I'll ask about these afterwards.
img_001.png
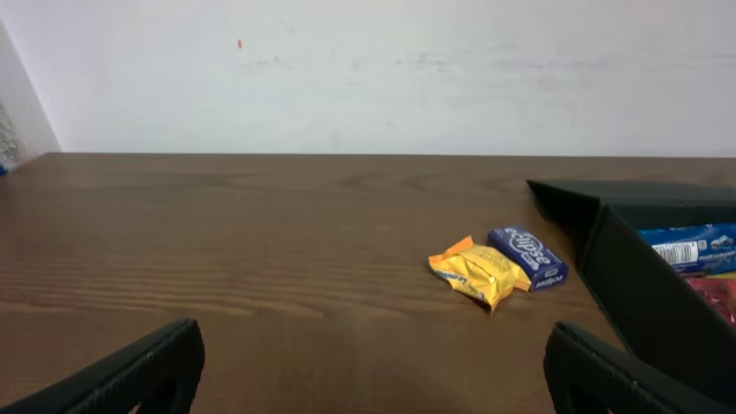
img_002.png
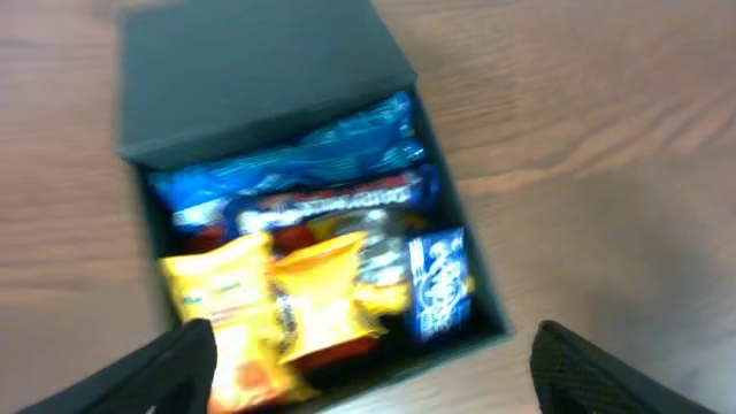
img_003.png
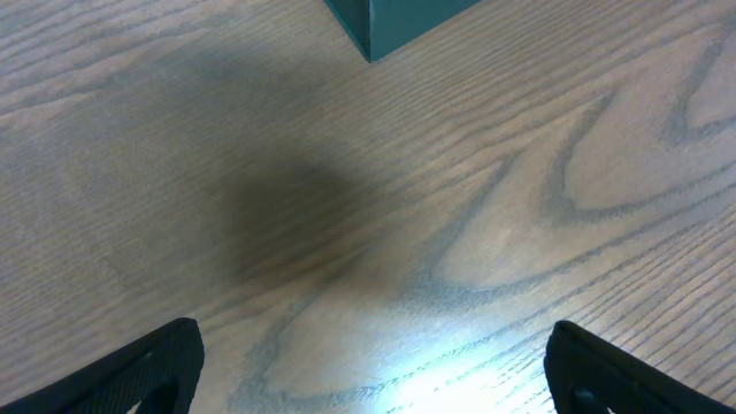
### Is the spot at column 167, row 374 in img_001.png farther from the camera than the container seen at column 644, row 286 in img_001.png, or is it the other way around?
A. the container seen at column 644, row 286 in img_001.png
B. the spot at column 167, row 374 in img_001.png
A. the container seen at column 644, row 286 in img_001.png

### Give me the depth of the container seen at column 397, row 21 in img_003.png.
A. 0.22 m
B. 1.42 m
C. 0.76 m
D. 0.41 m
A. 0.22 m

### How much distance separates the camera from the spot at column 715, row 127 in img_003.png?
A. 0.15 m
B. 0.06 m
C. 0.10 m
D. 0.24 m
D. 0.24 m

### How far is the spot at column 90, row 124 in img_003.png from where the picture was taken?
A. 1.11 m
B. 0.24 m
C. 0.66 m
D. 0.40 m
B. 0.24 m

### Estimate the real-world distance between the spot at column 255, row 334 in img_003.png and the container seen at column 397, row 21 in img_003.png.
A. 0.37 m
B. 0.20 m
B. 0.20 m

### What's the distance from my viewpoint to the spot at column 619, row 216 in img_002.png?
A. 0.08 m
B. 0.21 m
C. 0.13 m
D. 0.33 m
D. 0.33 m

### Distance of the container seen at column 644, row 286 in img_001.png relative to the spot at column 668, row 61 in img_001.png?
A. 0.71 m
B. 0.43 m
B. 0.43 m

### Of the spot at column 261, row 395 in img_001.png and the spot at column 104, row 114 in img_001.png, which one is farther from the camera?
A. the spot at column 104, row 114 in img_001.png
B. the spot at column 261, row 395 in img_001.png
A. the spot at column 104, row 114 in img_001.png

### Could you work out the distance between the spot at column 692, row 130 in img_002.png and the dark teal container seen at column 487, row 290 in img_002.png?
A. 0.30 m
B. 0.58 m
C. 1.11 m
A. 0.30 m

